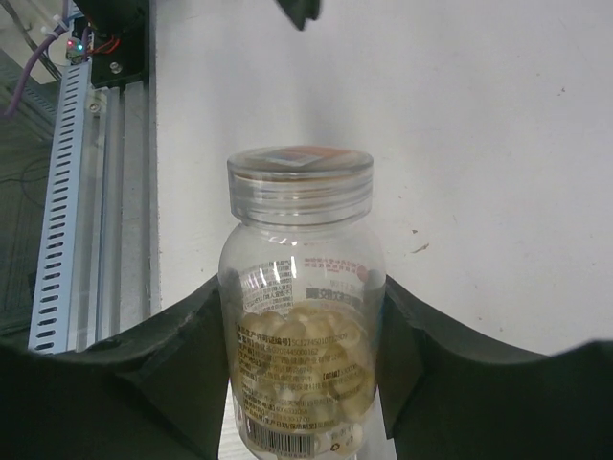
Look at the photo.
From the viewpoint of this shot, is the pills at column 302, row 337 under 0.2 metres away? (yes/no)

Yes

What's the distance to the point at column 425, row 390 from the camera position?

0.079 metres

Depth of the point at column 476, row 209 from the viewer?

0.322 metres

Please tell me the depth of the point at column 491, row 78 as seen from the camera.

0.372 metres

Figure out whether the point at column 520, row 141 or the point at column 244, row 320 is nearer the camera.

The point at column 244, row 320

